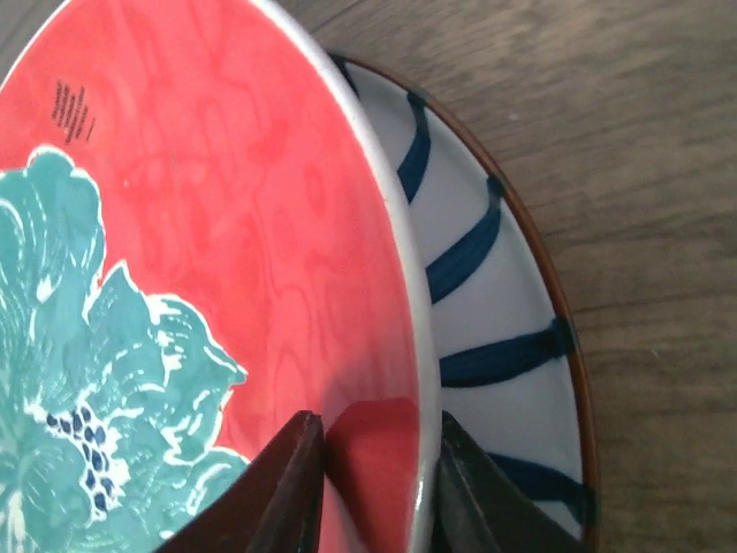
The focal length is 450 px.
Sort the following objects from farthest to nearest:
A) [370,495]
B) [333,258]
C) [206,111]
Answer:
[206,111], [333,258], [370,495]

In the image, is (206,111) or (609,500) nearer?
(609,500)

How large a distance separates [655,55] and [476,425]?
0.269ft

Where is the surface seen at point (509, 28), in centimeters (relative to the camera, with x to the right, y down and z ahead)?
(3.4, -5.9, 10.5)

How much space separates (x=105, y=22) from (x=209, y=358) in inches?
4.09

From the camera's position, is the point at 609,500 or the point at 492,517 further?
the point at 609,500

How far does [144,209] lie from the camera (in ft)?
0.47

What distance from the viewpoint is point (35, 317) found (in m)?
0.17

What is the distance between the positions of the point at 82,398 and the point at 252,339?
7.9 centimetres

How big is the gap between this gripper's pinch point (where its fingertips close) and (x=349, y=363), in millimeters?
17

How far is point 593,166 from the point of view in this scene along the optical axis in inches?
3.66

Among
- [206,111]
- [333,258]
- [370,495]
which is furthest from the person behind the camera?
[206,111]

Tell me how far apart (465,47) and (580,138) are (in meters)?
0.04

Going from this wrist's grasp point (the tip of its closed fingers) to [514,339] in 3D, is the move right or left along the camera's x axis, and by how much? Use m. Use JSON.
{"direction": "right", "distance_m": 0.028}

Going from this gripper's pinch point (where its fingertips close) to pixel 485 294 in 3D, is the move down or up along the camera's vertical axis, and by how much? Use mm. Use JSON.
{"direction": "up", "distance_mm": 31}

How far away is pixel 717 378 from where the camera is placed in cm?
7.9

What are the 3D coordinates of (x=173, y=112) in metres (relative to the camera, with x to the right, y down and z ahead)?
(-0.057, -0.048, 0.131)

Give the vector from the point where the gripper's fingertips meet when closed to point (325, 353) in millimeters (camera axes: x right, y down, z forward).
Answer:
(-11, -16, 11)

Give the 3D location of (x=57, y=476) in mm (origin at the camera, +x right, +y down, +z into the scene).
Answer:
(-109, 71, 157)

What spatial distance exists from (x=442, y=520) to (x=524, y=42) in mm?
102

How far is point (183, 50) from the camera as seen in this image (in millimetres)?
121

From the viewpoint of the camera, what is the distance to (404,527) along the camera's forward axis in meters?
0.07

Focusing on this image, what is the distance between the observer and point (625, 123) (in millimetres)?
90

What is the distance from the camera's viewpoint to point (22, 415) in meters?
0.17

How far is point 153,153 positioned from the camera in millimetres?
139

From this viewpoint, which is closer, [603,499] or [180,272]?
[603,499]

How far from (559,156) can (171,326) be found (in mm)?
118
